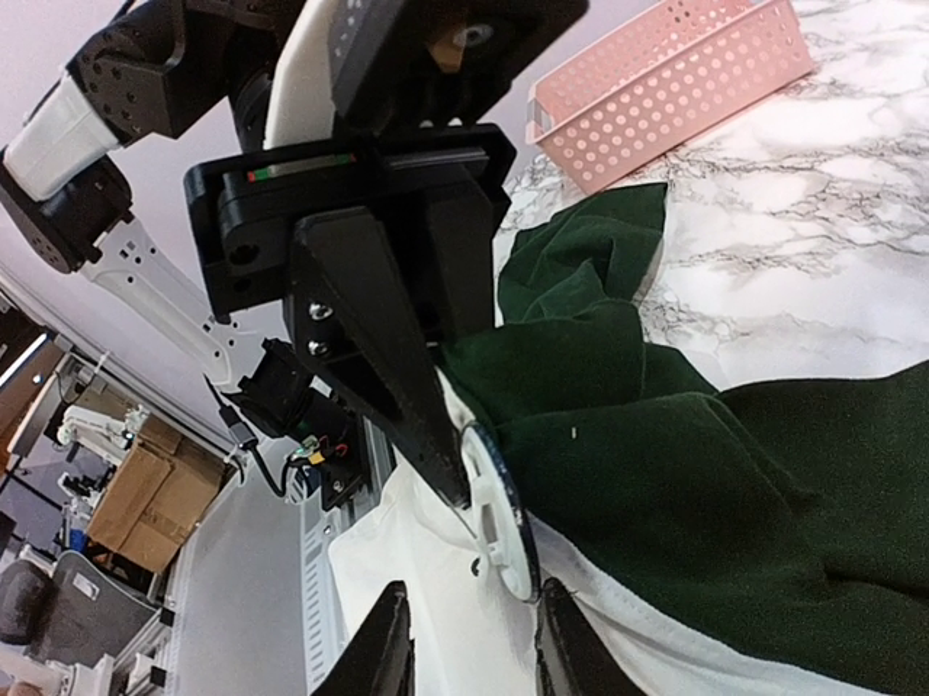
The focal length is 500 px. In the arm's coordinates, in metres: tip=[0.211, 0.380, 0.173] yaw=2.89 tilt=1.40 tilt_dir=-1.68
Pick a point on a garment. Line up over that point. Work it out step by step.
Garment: pixel (759, 511)
Where the gripper would land: (705, 675)
Offset right in the image ≈ 0.052 m
Offset up in the image ≈ 0.035 m
Image right, in the arm's axes = (cos(yaw), sin(yaw)) = (cos(2.89), sin(2.89)) = (-0.969, 0.249)
Image up, in the arm's axes = (-sin(yaw), cos(yaw)) = (-0.249, -0.969)
Move = offset right × image right + offset up × image up = 0.052 × (-0.969, 0.249) + 0.035 × (-0.249, -0.969) = (-0.059, -0.021) m
Target = tip + move = (0.211, 0.380) + (-0.059, -0.021) = (0.152, 0.359) m
Length of the move = √((-0.059)² + (-0.021)²) = 0.063 m
Lined up before moving (within 0.02 m)? 0.063 ≥ 0.02, so no
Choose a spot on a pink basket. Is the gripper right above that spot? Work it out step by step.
Pink basket: pixel (691, 61)
Where the gripper would land: (705, 675)
Offset right in the image ≈ 0.200 m (measured in the arm's xy plane; from this camera angle, the point appears left of the landing spot)
Offset up in the image ≈ 0.378 m
Image right, in the arm's axes = (cos(yaw), sin(yaw)) = (cos(2.89), sin(2.89)) = (-0.969, 0.249)
Image up, in the arm's axes = (-sin(yaw), cos(yaw)) = (-0.249, -0.969)
Move = offset right × image right + offset up × image up = 0.200 × (-0.969, 0.249) + 0.378 × (-0.249, -0.969) = (-0.288, -0.316) m
Target = tip + move = (0.211, 0.380) + (-0.288, -0.316) = (-0.077, 0.064) m
Length of the move = √((-0.288)² + (-0.316)²) = 0.428 m
Lined up (within 0.02 m)? 0.428 ≥ 0.02, so no
